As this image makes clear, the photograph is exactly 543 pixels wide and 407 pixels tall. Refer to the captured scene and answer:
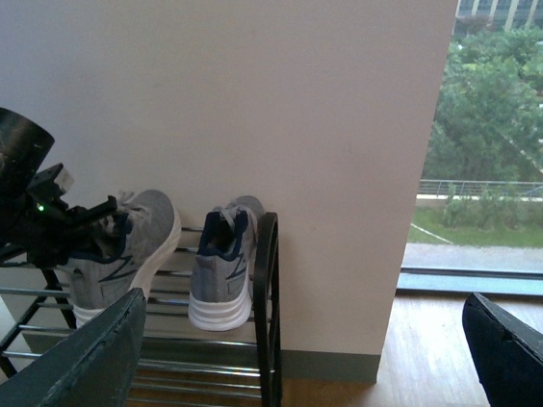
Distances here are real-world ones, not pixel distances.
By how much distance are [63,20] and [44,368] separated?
623mm

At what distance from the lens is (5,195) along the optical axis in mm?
357

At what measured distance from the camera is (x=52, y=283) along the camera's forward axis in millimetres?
776

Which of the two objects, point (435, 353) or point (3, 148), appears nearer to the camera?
point (3, 148)

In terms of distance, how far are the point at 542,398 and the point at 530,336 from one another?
0.48 inches

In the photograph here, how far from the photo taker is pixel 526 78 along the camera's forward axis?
929 mm

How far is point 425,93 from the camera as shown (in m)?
0.569

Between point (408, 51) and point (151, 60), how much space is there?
0.371 meters

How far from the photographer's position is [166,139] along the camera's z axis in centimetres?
63.5

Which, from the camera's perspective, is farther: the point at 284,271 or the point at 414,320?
the point at 414,320

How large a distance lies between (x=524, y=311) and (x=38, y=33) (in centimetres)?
144.7

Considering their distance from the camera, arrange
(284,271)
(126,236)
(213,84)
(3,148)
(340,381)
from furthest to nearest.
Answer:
(340,381), (284,271), (213,84), (126,236), (3,148)

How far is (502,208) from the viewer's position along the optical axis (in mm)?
1145

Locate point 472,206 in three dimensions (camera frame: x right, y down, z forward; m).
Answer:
(0.607, 0.009, 1.150)

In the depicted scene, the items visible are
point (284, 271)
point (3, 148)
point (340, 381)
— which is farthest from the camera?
point (340, 381)

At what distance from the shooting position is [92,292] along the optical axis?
492 mm

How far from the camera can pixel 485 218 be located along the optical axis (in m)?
1.172

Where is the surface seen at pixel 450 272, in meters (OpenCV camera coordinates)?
(0.618, 0.240, 1.311)

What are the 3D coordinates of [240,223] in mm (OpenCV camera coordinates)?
(-43, 28, 530)

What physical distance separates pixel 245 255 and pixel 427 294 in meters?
0.959

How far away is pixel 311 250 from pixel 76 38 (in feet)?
1.690

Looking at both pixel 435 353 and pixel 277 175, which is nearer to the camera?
pixel 277 175

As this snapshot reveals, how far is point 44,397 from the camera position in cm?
6.1
